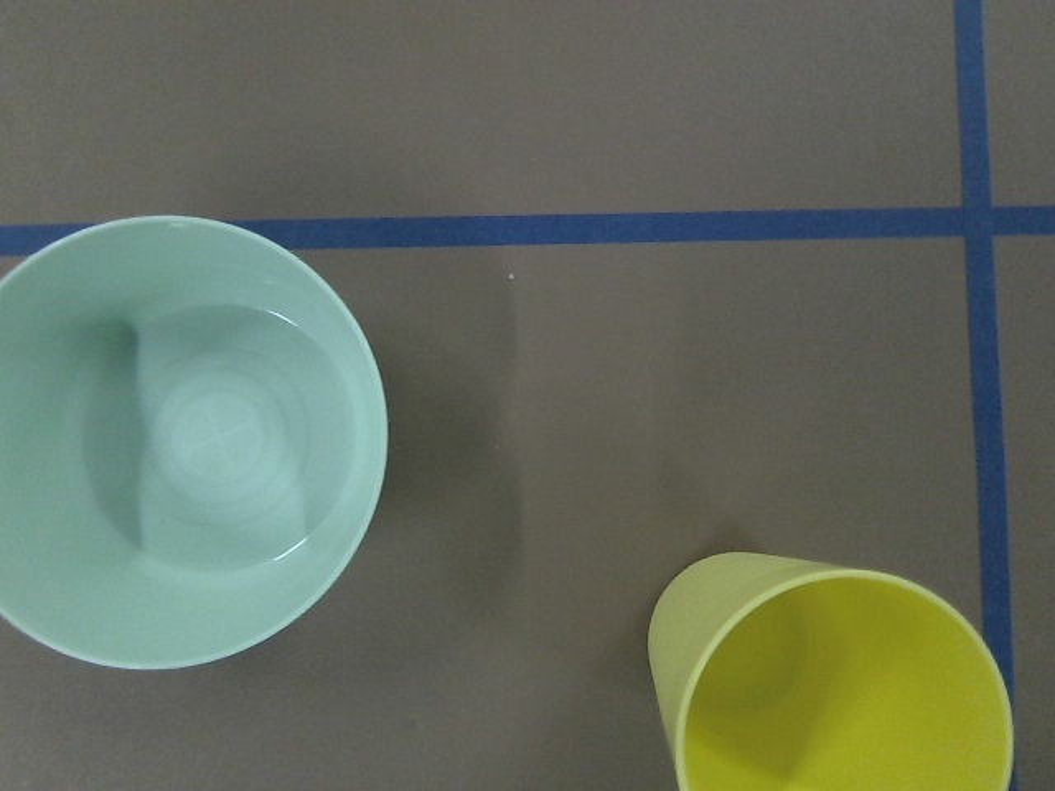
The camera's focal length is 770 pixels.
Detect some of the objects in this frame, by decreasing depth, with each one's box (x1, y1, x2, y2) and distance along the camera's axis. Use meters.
- yellow cup: [649, 552, 1012, 791], 0.247 m
- light green bowl: [0, 216, 387, 669], 0.245 m

